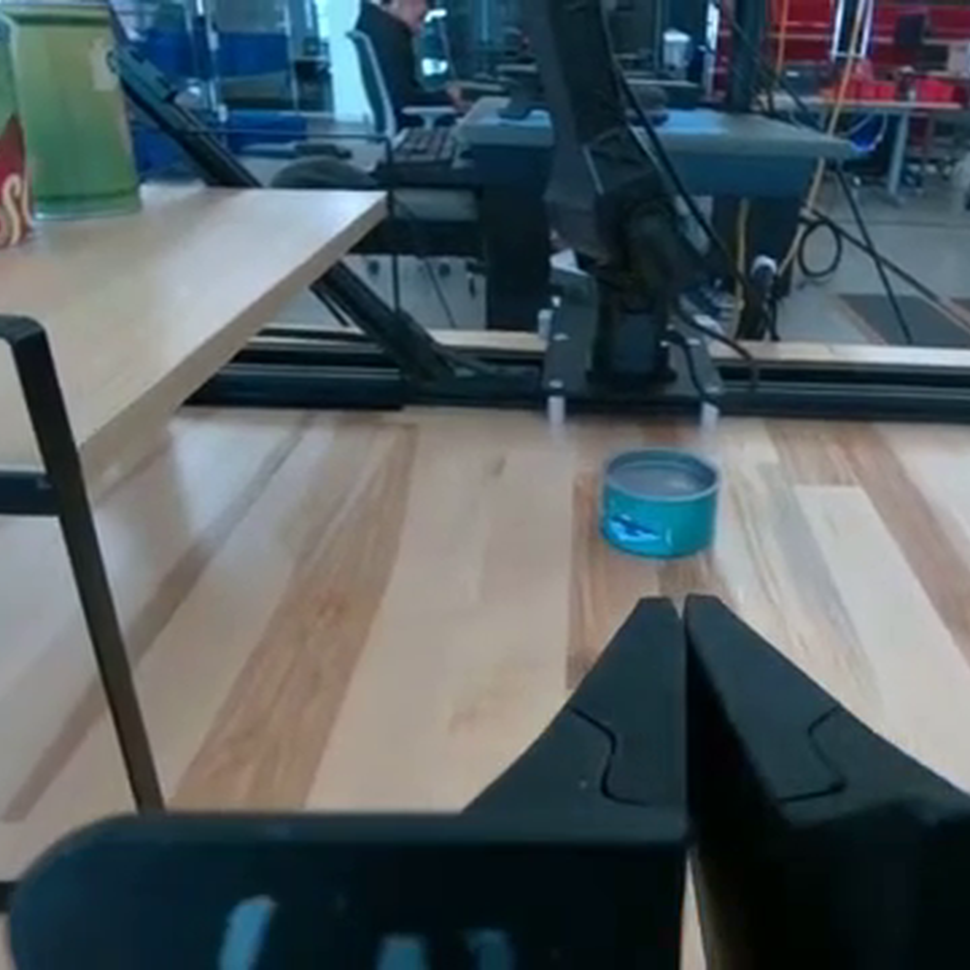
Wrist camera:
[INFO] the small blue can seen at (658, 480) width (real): 2.4 in
